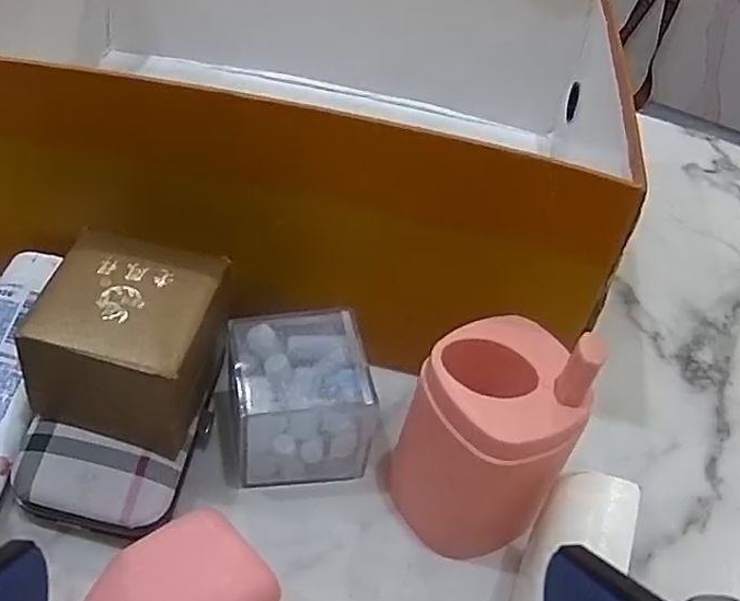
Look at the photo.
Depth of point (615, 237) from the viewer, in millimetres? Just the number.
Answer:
271
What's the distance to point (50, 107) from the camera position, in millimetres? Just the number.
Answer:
277
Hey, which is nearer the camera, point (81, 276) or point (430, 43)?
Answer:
point (81, 276)
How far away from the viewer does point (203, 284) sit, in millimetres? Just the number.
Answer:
272
